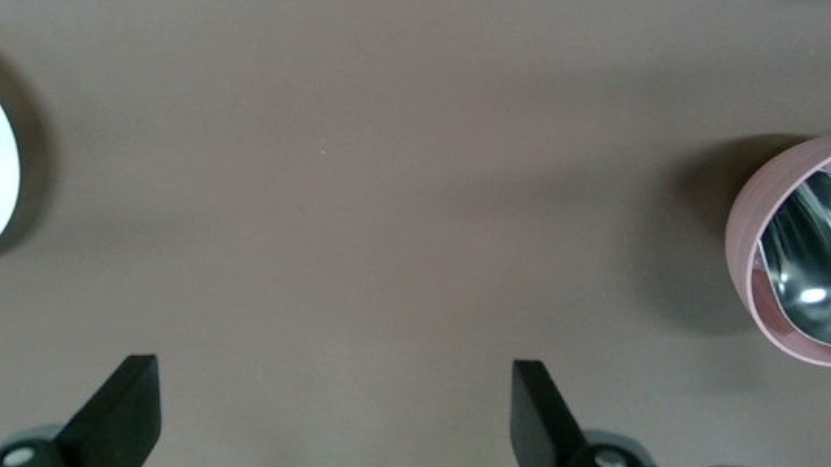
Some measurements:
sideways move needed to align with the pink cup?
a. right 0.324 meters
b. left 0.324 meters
a
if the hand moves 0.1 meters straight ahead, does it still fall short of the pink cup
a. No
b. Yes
b
